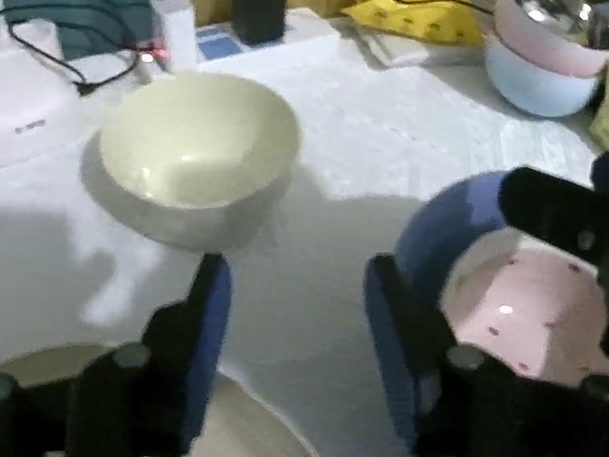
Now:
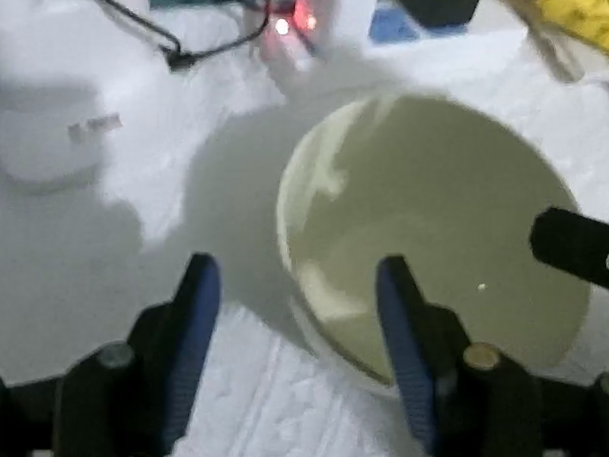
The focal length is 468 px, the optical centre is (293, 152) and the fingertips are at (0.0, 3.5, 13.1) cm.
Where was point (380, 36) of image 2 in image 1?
[211, 55]
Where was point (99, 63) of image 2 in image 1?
[31, 89]
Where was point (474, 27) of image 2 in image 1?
[290, 39]
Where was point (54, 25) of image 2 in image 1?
[2, 65]
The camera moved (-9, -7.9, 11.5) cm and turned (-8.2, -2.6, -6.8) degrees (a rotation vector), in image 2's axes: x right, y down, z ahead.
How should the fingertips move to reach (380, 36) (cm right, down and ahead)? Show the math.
In image 1: (211, 55)
Lens distortion: small
Corrected for the turn = (211, 55) rotated by (8.2, 2.6, 6.8) degrees = (246, -25)
Shift in x = 246 - 380 = -134 px
Pixels from centre = 246 - 293 = -47 px
Depth = (focal length * move right - pixels from centre * move ahead) / shift = (468 * (-9) - (-47) * 11.5) / (-134) = (-4212 - (-540.5)) / (-134) = -3671.5 / (-134) = 27.4 cm
Right of the camera: about 5.3 cm
Down from the camera: about -7.0 cm
Offset = (right, down, depth) - fingertips = (5.3, -7.0, 27.4) - (0.0, 3.5, 13.1) = (5.3, -10.5, 14.3) cm
Between the fingers? no
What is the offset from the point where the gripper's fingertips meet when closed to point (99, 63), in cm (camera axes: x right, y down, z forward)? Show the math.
In image 1: (31, 89)
Lens distortion: too large to triangulate
Depth: about 21.5 cm
Right of the camera: about -9.6 cm
Down from the camera: about -4.4 cm
Offset = (right, down, depth) - fingertips = (-9.6, -4.4, 21.5) - (0.0, 3.5, 13.1) = (-9.6, -7.9, 8.4) cm
Between the fingers? no
